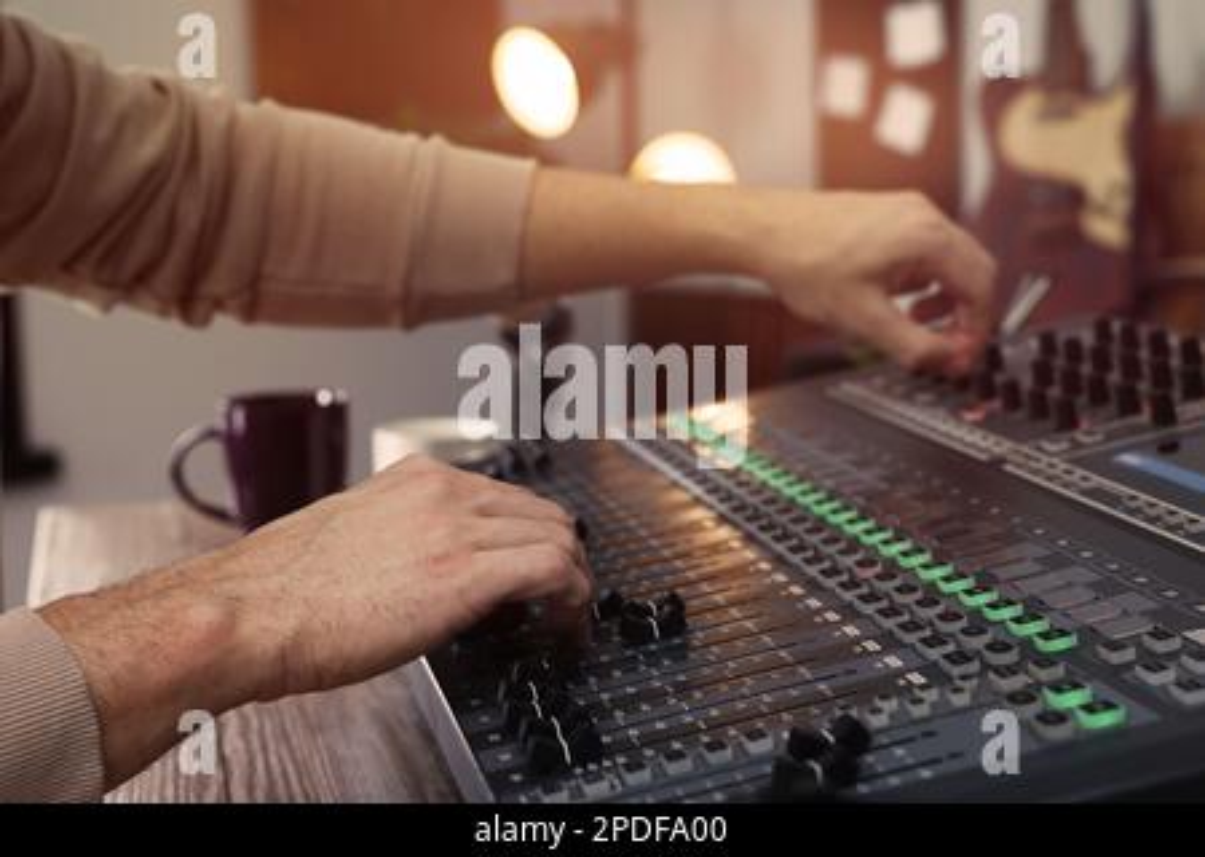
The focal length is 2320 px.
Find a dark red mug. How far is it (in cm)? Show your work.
Position in the image: (271, 453)
Endpoints: (178, 491), (346, 427)
Size in the image = √((346 - 178)² + (491 - 427)²) = 180 px
True size ≈ 13.8 cm
Distance = focal length · true size / size in the image = 2320 · 13.8 / 180 = 177.9 cm
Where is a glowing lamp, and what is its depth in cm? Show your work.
Position in the image: (536, 84)
Endpoints: (510, 30), (560, 135)
Size in the image = √((560 - 510)² + (135 - 30)²) = 116 px
True size ≈ 11.6 cm
Distance = focal length · true size / size in the image = 2320 · 11.6 / 116 = 232.0 cm
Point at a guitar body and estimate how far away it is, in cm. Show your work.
Position in the image: (1059, 202)
Endpoints: (1026, 84), (1088, 312)
Size in the image = √((1088 - 1026)² + (312 - 84)²) = 236 px
True size ≈ 29.0 cm
Distance = focal length · true size / size in the image = 2320 · 29.0 / 236 = 285.1 cm
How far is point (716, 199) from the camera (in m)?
1.698
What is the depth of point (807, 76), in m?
3.445
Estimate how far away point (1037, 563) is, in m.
1.313
